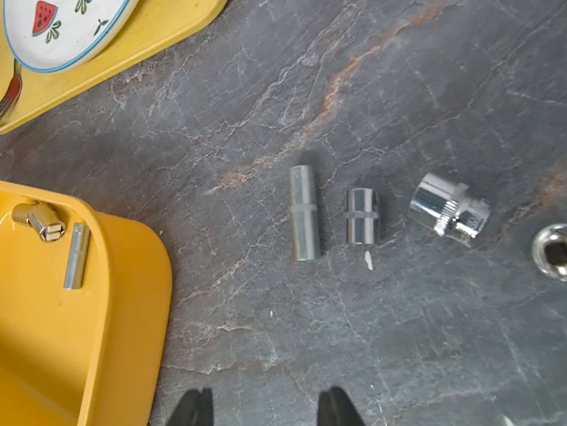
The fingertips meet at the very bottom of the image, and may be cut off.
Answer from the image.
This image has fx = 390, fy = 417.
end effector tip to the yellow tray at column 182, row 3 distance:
0.268m
